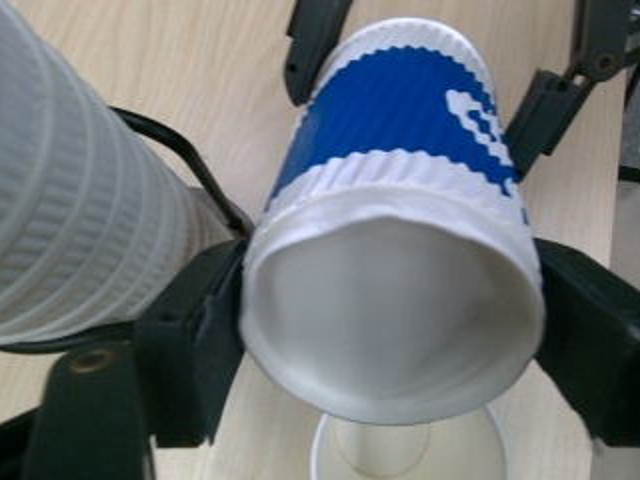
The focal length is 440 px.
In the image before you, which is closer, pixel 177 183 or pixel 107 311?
pixel 107 311

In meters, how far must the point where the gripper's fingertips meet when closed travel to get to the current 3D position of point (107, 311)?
0.087

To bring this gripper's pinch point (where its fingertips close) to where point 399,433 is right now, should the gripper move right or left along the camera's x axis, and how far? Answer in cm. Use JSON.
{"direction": "right", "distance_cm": 3.1}

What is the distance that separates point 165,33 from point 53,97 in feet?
0.867

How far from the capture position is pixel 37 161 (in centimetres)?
8.6

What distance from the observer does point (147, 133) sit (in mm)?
160

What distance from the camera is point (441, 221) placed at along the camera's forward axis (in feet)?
0.216

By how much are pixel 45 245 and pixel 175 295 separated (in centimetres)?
3.9

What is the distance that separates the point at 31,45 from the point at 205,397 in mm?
79

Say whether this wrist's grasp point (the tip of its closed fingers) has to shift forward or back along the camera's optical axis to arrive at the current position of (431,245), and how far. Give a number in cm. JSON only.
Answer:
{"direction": "back", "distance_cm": 4.4}

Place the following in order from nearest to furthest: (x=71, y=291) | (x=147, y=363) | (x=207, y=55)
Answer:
(x=147, y=363) < (x=71, y=291) < (x=207, y=55)

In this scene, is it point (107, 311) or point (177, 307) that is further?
point (107, 311)

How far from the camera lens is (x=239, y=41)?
1.040 feet

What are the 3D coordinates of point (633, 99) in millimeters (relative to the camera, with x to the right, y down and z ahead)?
(777, -351, 1029)

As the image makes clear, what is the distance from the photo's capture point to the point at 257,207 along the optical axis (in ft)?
0.938

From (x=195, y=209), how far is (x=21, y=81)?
0.340 ft

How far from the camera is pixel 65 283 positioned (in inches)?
4.30

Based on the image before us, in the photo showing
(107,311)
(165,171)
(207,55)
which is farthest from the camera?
(207,55)

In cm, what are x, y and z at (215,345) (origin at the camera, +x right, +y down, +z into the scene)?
(-1.8, 1.8, 7.6)

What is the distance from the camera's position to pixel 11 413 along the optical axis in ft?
0.848

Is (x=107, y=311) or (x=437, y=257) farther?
(x=107, y=311)

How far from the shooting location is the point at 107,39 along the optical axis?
1.042ft

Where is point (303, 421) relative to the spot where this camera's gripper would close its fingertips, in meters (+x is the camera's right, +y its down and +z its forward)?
(-0.025, 0.099, 0.143)

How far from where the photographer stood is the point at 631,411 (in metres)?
0.067

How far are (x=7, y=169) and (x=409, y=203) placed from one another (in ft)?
0.235

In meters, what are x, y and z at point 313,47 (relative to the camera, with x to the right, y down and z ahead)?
(-0.002, -0.059, 0.133)

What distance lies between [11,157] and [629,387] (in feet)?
0.366
